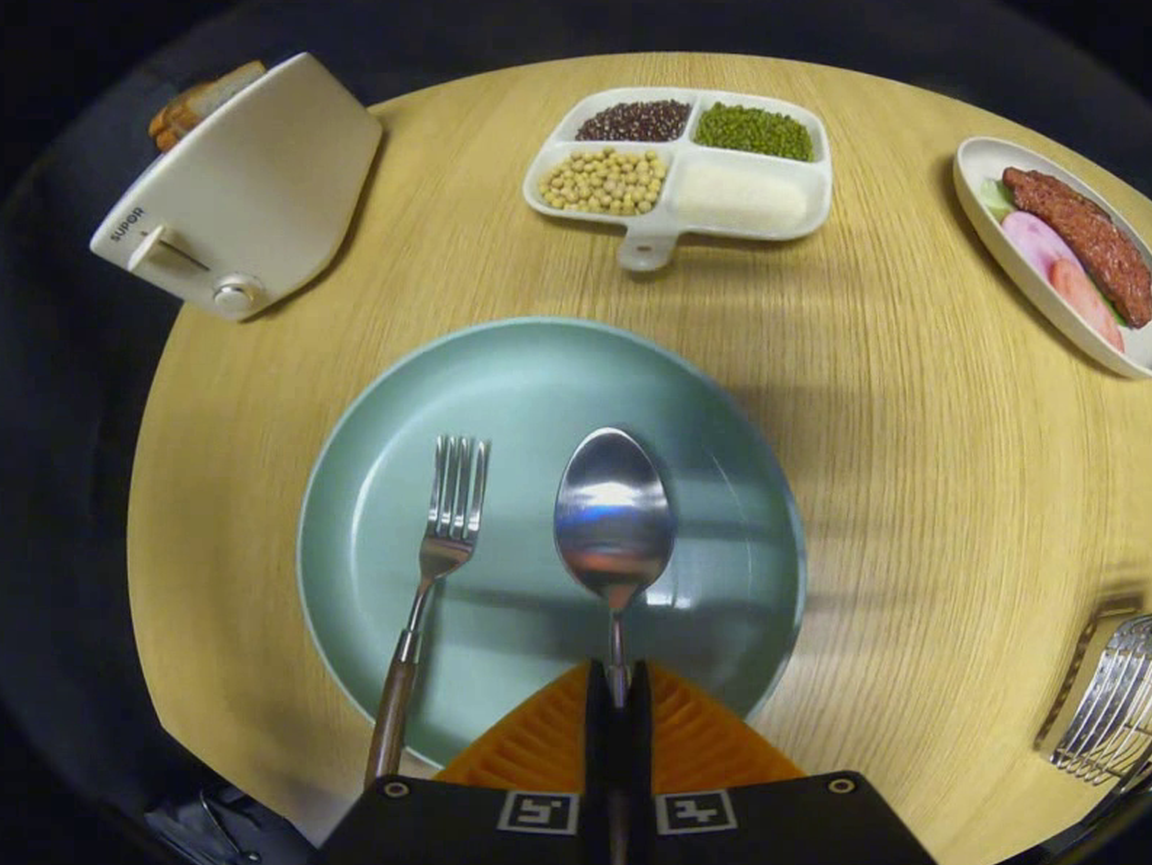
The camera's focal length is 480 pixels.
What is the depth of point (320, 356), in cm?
23.5
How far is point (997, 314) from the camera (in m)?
0.17
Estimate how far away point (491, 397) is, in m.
0.19
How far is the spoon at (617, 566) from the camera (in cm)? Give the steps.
Physical size ≈ 3.8 cm
Edges: (577, 581), (674, 546)
Apparent size = √((674 − 577)² + (581 − 546)²) = 103 px
Depth = focal length × physical size / apparent size = 480 × 3.8 / 103 = 17.7 cm
